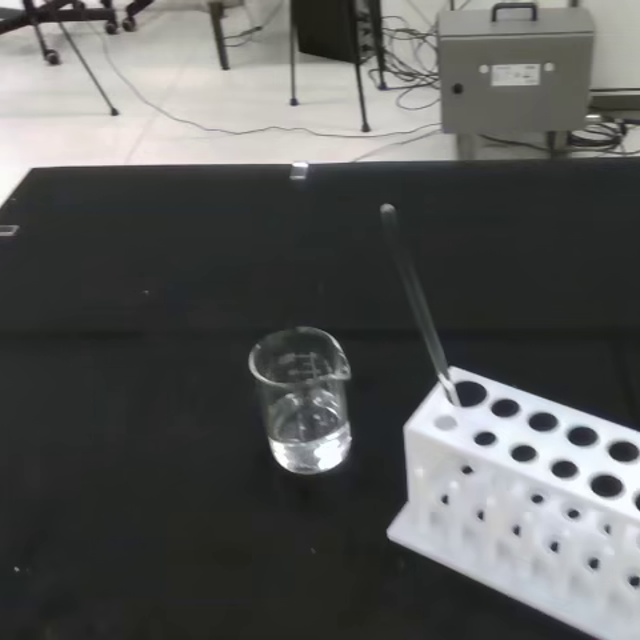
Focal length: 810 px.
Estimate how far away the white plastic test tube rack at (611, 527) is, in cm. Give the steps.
Real span: about 13.3 cm
Opposite edges: (537, 608), (604, 420)
Apparent span = sqrt((604 - 537)^2 + (608 - 420)^2) = 200 px
Depth = focal length * real span / apparent span = 810 * 13.3 / 200 = 53.9 cm
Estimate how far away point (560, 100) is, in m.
2.43
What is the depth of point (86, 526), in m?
0.61
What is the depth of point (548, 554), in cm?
54.5
